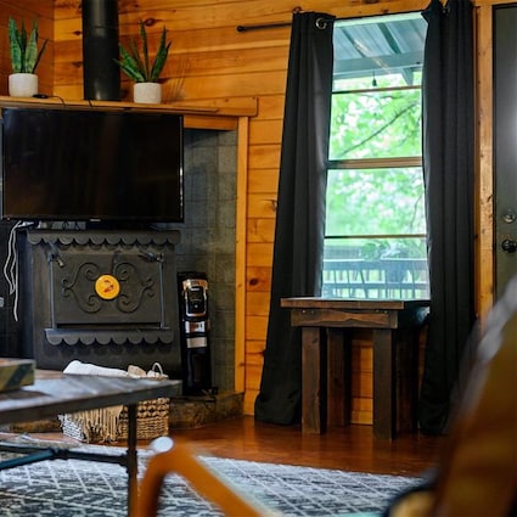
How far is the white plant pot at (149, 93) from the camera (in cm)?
575.8
